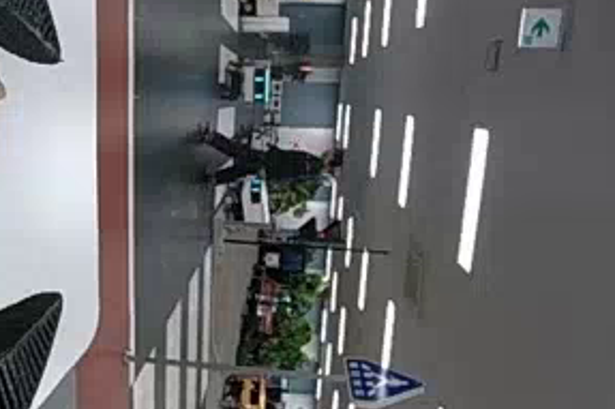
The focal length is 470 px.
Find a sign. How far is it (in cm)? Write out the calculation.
Position in the image: (543, 20)
Opposite edges: (519, 28), (560, 28)
Apparent size = 560 - 519 = 41 px
Actual size ≈ 23.2 cm
Distance = focal length * actual size / apparent size = 470 * 23.2 / 41 = 266.0 cm
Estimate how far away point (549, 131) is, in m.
2.92
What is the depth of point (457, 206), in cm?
445.0
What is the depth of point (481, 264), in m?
3.84
